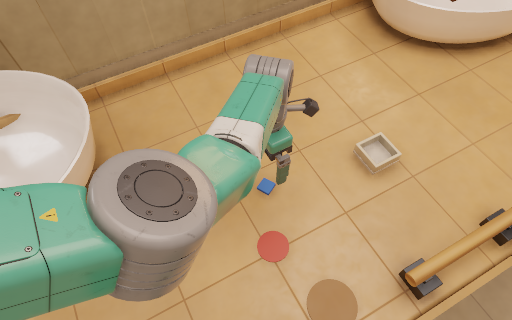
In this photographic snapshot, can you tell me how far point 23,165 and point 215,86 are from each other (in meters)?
0.54

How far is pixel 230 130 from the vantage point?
1.280 feet

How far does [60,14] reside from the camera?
6.247 ft

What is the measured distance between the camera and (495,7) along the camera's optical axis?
123.1cm

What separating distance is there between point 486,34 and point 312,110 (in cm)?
75.1

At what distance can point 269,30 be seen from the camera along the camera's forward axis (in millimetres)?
1163

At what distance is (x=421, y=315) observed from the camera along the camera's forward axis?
712 millimetres

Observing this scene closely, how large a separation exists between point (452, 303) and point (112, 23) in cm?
211.6

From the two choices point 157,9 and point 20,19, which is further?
point 157,9

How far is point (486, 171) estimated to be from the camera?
0.88 metres

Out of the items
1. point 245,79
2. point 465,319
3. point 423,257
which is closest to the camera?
point 245,79

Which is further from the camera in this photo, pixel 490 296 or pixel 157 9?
pixel 157 9

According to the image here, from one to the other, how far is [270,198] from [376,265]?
10.71 inches

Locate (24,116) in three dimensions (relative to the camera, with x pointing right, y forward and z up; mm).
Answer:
(-616, 960, 116)

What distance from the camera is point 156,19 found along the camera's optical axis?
7.187ft

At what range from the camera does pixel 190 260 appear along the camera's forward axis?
0.29 metres

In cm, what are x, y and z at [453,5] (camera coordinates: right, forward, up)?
(68.0, 124.2, 53.2)

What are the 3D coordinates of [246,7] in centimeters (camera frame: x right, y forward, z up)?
(-6.4, 244.5, 103.3)

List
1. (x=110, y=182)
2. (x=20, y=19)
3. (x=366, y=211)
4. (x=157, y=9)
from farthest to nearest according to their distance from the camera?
1. (x=157, y=9)
2. (x=20, y=19)
3. (x=366, y=211)
4. (x=110, y=182)

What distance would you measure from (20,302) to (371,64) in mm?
1072

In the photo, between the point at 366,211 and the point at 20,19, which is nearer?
the point at 366,211

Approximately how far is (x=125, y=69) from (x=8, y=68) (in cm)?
62.9

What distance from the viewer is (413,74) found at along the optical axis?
1.07m
